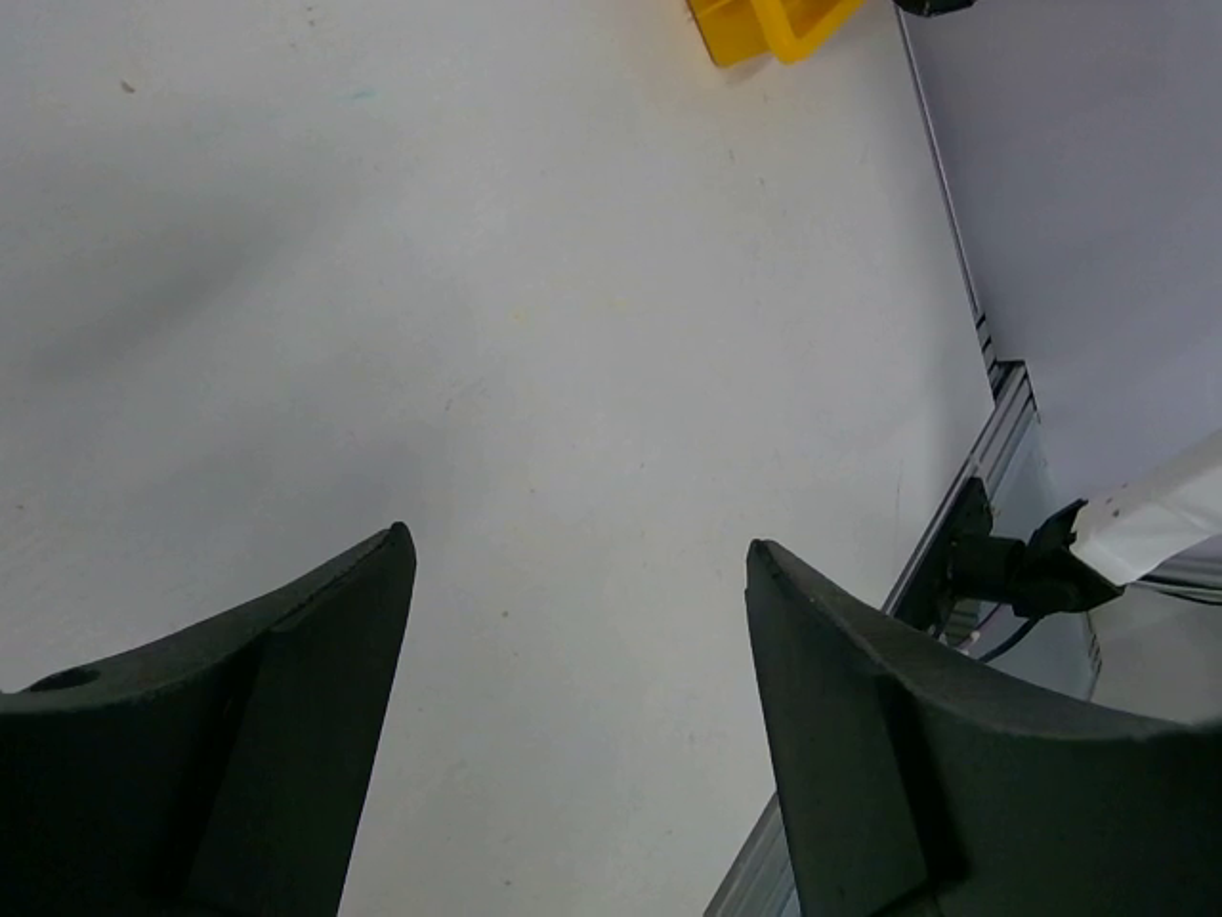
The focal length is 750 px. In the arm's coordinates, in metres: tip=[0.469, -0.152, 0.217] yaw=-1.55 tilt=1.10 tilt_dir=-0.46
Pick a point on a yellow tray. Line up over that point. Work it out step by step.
Yellow tray: at (739, 29)
Going straight down, the gripper lands at: (260, 515)
Error right in the image ≈ 0.262 m
Error up in the image ≈ 0.296 m
Image right, in the arm's axes = (cos(yaw), sin(yaw)) = (cos(-1.55), sin(-1.55)) = (0.021, -1.000)
Image up, in the arm's axes = (-sin(yaw), cos(yaw)) = (1.000, 0.021)
Move = error right · image right + error up · image up = 0.262 · (0.021, -1.000) + 0.296 · (1.000, 0.021) = (0.302, -0.256) m
New position = tip + move = (0.469, -0.152) + (0.302, -0.256) = (0.771, -0.408) m
Distance to move = √(0.302² + (-0.256)²) = 0.396 m
Lined up before the move (within 0.02 m)? 0.396 ≥ 0.02, so no
